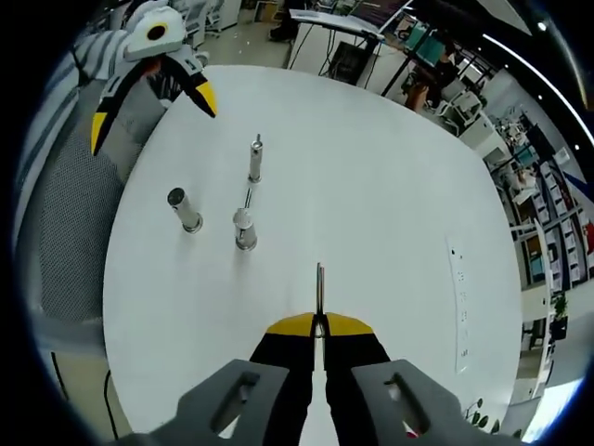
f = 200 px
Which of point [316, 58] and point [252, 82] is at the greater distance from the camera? Point [316, 58].
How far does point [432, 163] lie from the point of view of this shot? 16.0 in.
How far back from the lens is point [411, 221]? 12.1 in.
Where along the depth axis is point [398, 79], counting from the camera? 54.3 in.
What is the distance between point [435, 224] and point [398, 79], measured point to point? 74.9 in.
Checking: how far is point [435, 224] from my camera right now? 12.8 in.
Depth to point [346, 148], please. 12.8 in.
